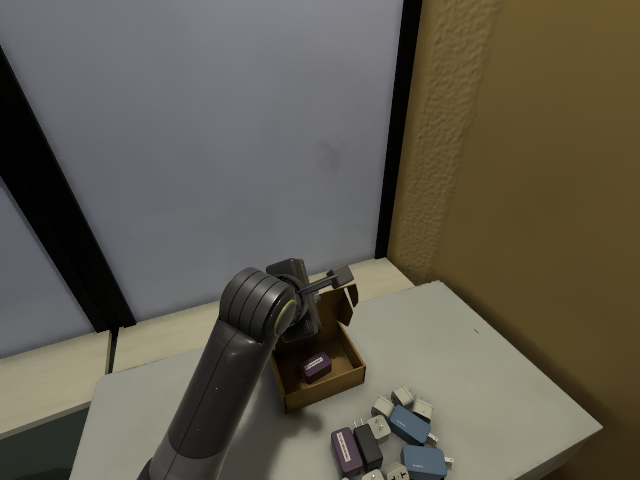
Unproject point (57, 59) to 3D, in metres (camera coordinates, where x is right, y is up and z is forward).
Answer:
(-0.440, 0.302, 0.491)

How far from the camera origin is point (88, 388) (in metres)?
0.627

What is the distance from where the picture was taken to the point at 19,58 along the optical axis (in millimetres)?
474

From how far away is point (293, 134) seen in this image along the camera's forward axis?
2.323 feet

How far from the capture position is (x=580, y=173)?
1.730ft

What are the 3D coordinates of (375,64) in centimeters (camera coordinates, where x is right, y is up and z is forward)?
(13.3, 42.1, 70.2)

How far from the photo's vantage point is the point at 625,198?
0.476 metres

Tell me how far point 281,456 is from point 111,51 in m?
0.762

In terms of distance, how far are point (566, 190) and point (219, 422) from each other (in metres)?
0.681

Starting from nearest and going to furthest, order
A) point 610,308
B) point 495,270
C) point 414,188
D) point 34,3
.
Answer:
1. point 34,3
2. point 610,308
3. point 495,270
4. point 414,188

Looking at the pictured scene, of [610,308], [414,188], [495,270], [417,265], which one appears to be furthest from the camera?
[417,265]

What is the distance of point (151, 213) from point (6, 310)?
0.376m

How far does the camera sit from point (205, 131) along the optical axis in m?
0.631

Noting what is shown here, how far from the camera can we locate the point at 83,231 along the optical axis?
2.050 feet

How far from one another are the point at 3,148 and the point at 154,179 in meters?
0.232

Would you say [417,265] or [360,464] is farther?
[417,265]

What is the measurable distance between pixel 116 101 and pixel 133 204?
208 millimetres

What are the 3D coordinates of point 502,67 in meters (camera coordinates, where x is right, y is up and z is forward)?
(0.374, 0.353, 0.600)

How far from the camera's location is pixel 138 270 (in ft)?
2.377

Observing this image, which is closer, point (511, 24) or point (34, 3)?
point (34, 3)

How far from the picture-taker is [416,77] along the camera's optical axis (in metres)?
0.731

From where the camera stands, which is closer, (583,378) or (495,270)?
(583,378)

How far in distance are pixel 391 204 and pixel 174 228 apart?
624 mm
